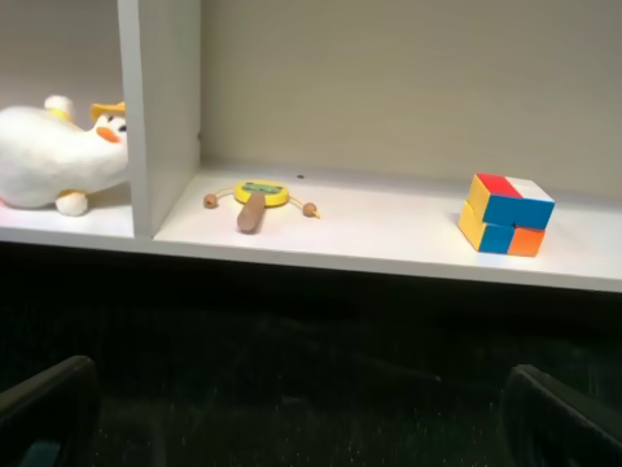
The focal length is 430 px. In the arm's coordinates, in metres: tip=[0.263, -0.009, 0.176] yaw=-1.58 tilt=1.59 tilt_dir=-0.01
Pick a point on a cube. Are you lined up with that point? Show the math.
Cube: at (489, 238)
Where the gripper would land if it went straight down: below the picture
Error right in the picture ≈ 0.156 m
Error up in the picture ≈ 0.236 m
Picture right, in the arm's axes = (cos(yaw), sin(yaw)) = (cos(-1.58), sin(-1.58)) = (-0.009, -1.000)
Picture up, in the arm's axes = (-sin(yaw), cos(yaw)) = (1.000, -0.009)
Move = error right × picture right + error up × picture up = 0.156 × (-0.009, -1.000) + 0.236 × (1.000, -0.009) = (0.235, -0.158) m
Goal = tip + move = (0.263, -0.009) + (0.235, -0.158) = (0.498, -0.167) m
Distance to move = √(0.235² + (-0.158)²) = 0.283 m
Lined up (within 0.02 m)? 0.283 ≥ 0.02, so no
